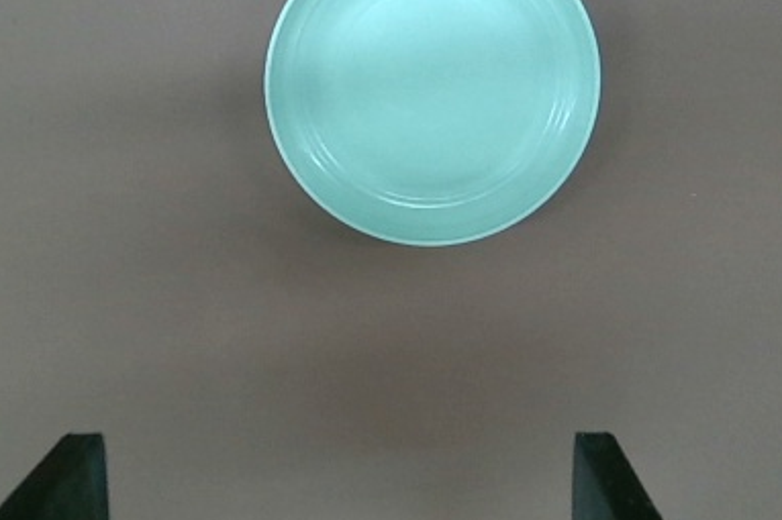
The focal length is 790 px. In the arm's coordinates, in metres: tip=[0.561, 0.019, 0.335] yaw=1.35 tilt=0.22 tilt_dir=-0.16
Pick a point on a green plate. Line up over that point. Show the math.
Green plate: pixel (433, 72)
Where the gripper would land: (367, 84)
Error right in the picture ~ 0.042 m
Error up in the picture ~ 0.006 m
Picture right, in the arm's axes = (cos(yaw), sin(yaw)) = (cos(1.35), sin(1.35)) = (0.219, 0.976)
Picture up, in the arm's axes = (-sin(yaw), cos(yaw)) = (-0.976, 0.219)
Move = error right * picture right + error up * picture up = 0.042 * (0.219, 0.976) + 0.006 * (-0.976, 0.219) = (0.003, 0.042) m
Target = tip + move = (0.561, 0.019) + (0.003, 0.042) = (0.564, 0.061) m
Length of the move = sqrt(0.003**2 + 0.042**2) = 0.042 m
Lined up to begin with (within 0.02 m)? 0.042 >= 0.02, so no
